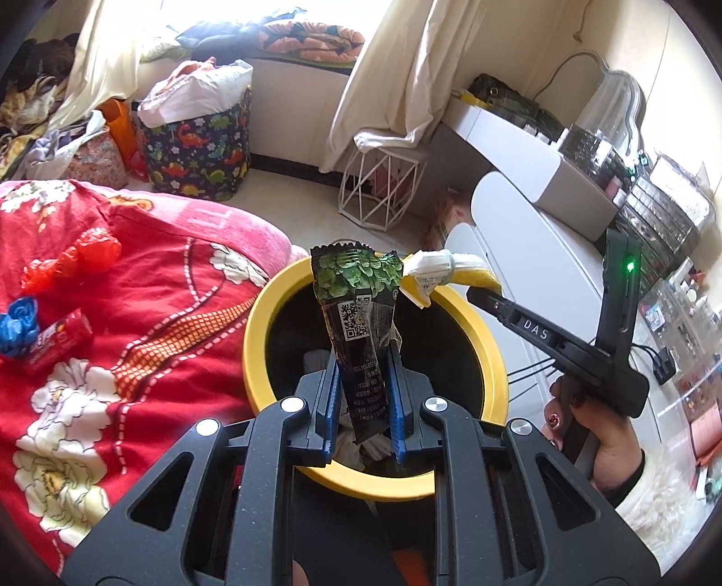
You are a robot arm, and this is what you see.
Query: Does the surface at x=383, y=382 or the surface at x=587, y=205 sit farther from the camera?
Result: The surface at x=587, y=205
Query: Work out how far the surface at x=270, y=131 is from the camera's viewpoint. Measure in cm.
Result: 124.2cm
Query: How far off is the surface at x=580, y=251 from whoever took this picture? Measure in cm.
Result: 46.9cm
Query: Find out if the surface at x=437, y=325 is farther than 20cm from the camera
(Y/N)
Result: Y
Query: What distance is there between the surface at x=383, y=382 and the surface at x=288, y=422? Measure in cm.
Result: 4.3cm
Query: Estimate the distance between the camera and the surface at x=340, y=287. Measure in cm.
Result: 9.1cm
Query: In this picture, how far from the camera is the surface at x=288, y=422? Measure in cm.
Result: 7.1cm
